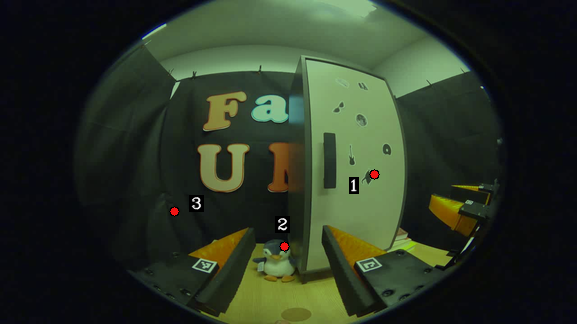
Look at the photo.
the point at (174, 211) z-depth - 25.5 inches.
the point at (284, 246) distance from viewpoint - 16.9 inches.
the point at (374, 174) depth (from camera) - 14.4 inches.
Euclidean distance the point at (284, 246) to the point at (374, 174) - 16.0 inches.
